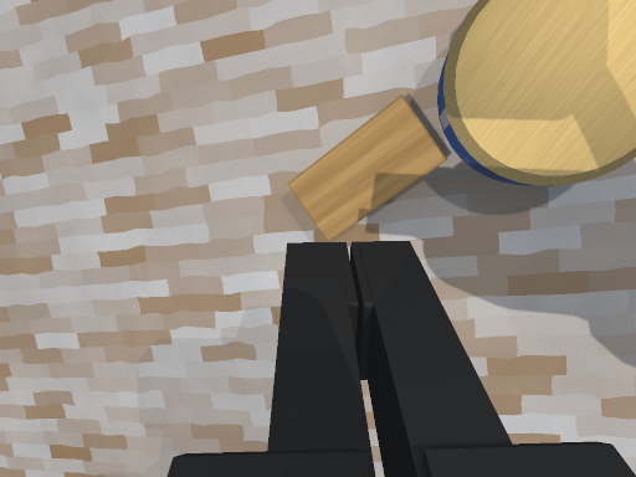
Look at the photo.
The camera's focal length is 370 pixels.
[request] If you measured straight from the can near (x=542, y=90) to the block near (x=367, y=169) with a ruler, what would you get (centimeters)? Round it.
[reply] 7 cm
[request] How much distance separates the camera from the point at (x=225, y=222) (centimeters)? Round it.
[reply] 22 cm
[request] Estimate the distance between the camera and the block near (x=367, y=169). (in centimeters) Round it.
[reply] 17 cm
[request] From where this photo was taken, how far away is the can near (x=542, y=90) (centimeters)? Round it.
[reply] 14 cm
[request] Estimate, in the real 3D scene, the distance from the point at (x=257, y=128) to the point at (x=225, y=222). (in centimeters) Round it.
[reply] 6 cm
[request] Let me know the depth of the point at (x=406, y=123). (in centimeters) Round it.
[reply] 17 cm
